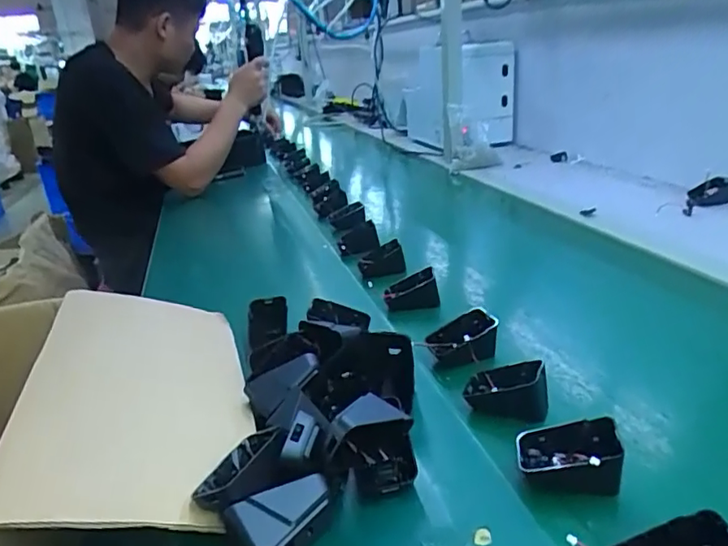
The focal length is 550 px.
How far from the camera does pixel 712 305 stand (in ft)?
2.233

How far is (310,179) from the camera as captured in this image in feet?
4.188

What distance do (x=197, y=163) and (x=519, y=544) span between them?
1.219 metres

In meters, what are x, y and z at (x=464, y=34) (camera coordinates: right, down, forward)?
(0.256, -0.608, 1.397)

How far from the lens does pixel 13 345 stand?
25.01 inches

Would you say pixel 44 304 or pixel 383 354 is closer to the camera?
pixel 383 354

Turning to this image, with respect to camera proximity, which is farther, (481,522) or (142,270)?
(142,270)

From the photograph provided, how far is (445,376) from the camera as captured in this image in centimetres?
53.8

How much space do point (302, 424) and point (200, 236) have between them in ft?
3.720

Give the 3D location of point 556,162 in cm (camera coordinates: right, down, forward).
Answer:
(47.0, -26.9, 134.0)

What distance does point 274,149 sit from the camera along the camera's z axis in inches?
71.93

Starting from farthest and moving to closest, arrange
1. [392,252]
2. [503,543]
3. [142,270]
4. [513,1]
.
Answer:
1. [142,270]
2. [513,1]
3. [392,252]
4. [503,543]

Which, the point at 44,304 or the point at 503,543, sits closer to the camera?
the point at 503,543

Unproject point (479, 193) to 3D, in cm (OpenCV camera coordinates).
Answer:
(28.1, -19.2, 132.9)

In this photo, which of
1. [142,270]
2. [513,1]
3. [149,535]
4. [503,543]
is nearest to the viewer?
[503,543]

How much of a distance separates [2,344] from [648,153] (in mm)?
1585

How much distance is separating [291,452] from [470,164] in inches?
43.24

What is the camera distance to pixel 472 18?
1.375m

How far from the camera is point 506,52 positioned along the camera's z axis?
4.958 ft

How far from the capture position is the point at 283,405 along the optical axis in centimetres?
46.5

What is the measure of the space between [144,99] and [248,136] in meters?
0.331

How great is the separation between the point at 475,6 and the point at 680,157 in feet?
2.402

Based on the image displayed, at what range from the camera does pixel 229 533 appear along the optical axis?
0.359 meters
